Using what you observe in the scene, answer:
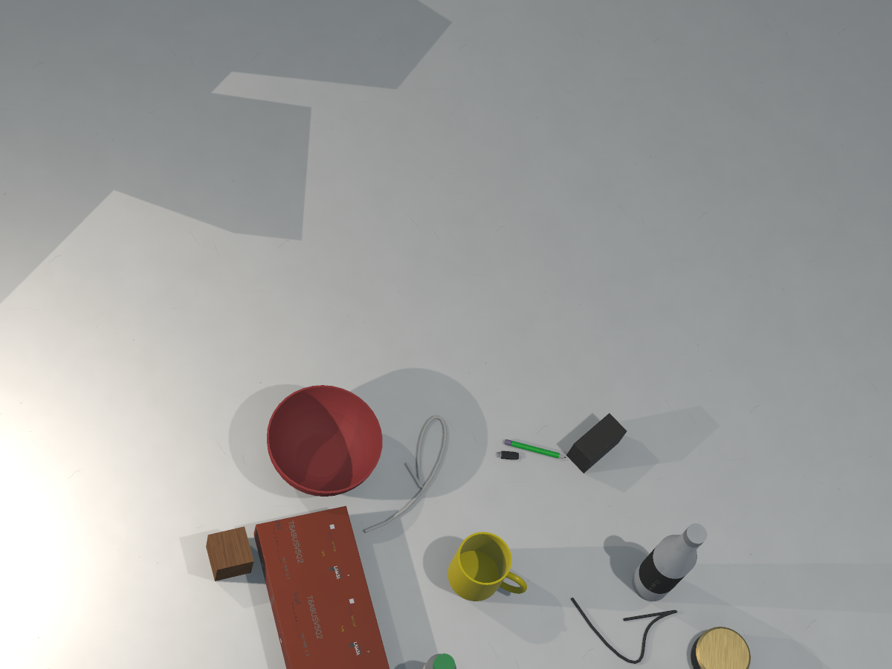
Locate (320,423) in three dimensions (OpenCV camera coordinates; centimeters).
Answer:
(-19.3, 13.6, 262.6)

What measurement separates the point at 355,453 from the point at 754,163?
91.1 centimetres

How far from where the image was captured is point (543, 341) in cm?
276.9

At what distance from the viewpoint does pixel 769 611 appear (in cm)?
263.7

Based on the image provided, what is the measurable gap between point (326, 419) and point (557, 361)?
394 mm

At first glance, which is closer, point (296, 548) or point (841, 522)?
point (296, 548)

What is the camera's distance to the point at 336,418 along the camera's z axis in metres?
2.624

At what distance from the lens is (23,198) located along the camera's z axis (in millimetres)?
2713

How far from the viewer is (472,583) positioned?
2.494 meters

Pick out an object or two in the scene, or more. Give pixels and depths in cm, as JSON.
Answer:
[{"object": "mug", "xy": [482, 568], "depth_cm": 258.0}]

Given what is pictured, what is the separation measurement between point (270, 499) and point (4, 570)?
39.7 cm

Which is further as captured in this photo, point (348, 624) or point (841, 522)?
point (841, 522)

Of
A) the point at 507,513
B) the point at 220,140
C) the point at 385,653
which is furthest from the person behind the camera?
the point at 220,140

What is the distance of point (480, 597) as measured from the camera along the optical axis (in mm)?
2542

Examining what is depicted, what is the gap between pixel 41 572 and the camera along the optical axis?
2462mm

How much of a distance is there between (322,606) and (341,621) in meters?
0.034

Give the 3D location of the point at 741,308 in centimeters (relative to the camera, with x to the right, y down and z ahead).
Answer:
(49.3, -4.3, 286.1)

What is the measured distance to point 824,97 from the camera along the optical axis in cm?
308.4
